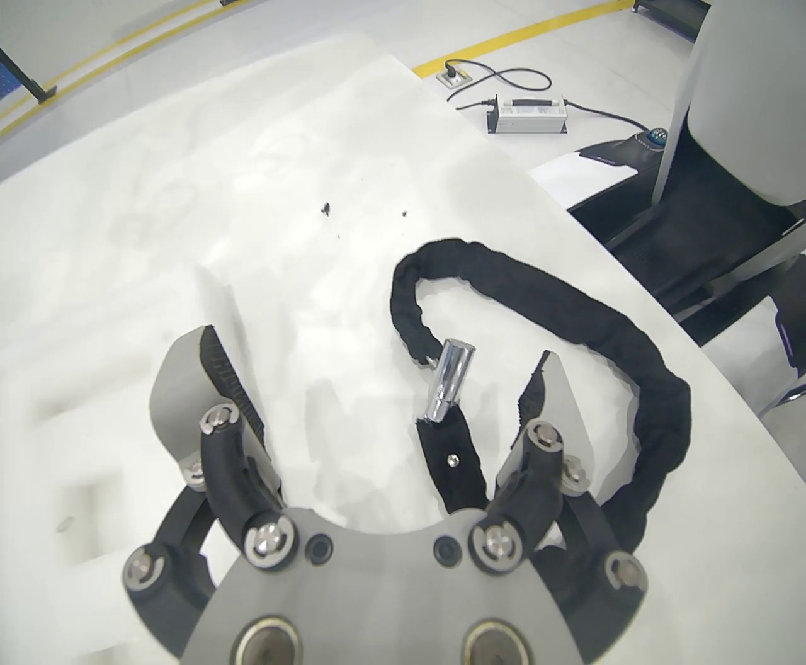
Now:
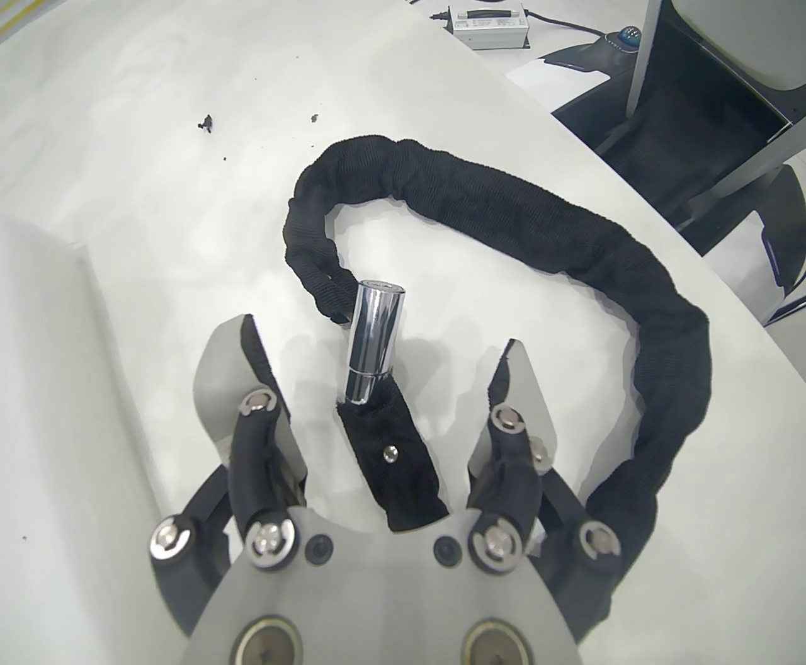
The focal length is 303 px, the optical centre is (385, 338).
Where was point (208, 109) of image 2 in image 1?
[327, 197]
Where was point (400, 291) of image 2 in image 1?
[473, 348]
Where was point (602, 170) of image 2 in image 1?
[618, 270]
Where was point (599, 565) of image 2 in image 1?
on the gripper
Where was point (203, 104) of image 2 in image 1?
[322, 192]
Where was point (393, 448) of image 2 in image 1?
[455, 456]
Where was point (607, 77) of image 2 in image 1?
[635, 171]
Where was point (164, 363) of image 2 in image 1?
[287, 378]
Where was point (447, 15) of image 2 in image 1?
[494, 102]
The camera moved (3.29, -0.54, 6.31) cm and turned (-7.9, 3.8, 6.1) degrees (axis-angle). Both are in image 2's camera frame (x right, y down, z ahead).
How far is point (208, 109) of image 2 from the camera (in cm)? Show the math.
In image 1: (327, 197)
Lens distortion: too large to triangulate
Estimated depth ≈ 20.4 cm
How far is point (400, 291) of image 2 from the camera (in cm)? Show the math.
In image 1: (473, 348)
Lens distortion: small
Without the rotation = (473, 348) rotated by (7.9, -3.8, -6.1) degrees = (450, 298)
Parallax in x = 450 - 400 = 50 px
Pixels from centre = 450 - 385 = 65 px
Depth = (focal length × move right - pixels from centre × move ahead) / parallax = (303 × 3.29 - 65 × 6.31) / 50 = (996.87 - 410.15) / 50 = 586.72 / 50 = 11.7 cm
